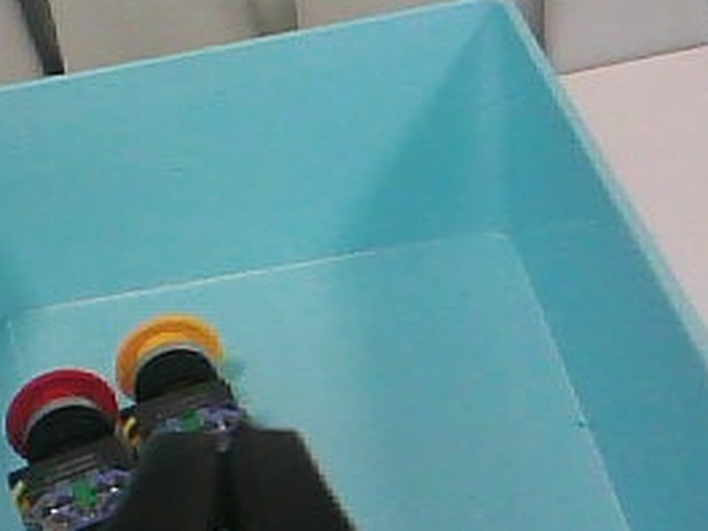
1. Depth check: which is nearer the camera, the red button @ (57, 406) or the point at (669, 492)? Reply in plain English.
Between the red button @ (57, 406) and the point at (669, 492), the one that comes first in depth is the point at (669, 492).
2. I'd like the distance from the camera to the yellow button @ (172, 355). Reply in plain English.
The estimated depth of the yellow button @ (172, 355) from the camera is 44.0 cm.
3. Please give distance of the point at (41, 441) from the red button @ (57, 406). Reply in plain English.
The 3D distance between the point at (41, 441) and the red button @ (57, 406) comes to 1.4 cm.
4. For my depth test, please say which of the point at (408, 315) and the point at (604, 403) is the farther object. Reply in plain English.
In this photo, of the point at (408, 315) and the point at (604, 403), the more distant one is the point at (408, 315).
5. the point at (526, 414) further from lens than the point at (207, 449)
yes
6. Nearer to camera: the point at (41, 441), or the point at (162, 140)? Reply in plain English.
Of the point at (41, 441) and the point at (162, 140), the shallower in depth is the point at (41, 441).
